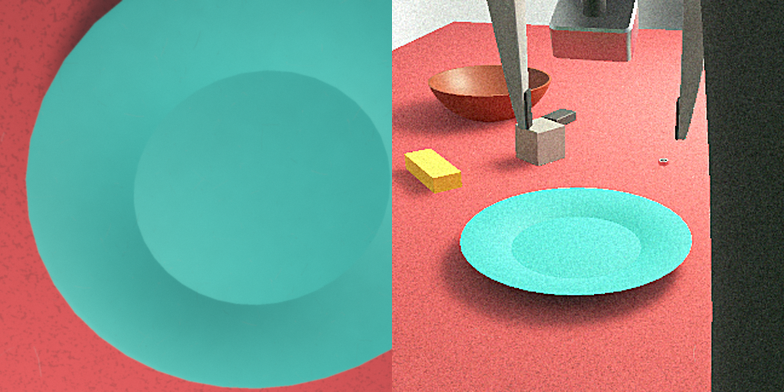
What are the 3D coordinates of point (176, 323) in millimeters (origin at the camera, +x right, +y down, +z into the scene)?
(-9, 59, 221)

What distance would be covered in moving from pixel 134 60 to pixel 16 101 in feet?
0.173

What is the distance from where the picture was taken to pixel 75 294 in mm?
208

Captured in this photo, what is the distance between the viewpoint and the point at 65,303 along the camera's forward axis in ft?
0.748

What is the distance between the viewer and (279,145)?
0.633 feet

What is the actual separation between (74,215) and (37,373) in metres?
0.102

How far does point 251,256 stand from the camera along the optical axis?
0.703 feet

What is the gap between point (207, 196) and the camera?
202 mm

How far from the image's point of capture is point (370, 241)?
0.696ft

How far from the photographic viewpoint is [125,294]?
21.3cm

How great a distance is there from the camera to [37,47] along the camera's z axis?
0.590 feet

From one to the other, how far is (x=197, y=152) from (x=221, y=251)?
48 millimetres

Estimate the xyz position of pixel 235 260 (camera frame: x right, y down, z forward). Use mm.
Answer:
(18, 29, 215)

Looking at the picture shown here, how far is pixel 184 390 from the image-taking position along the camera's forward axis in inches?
9.93

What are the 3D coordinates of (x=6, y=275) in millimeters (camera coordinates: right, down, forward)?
(-87, 37, 221)
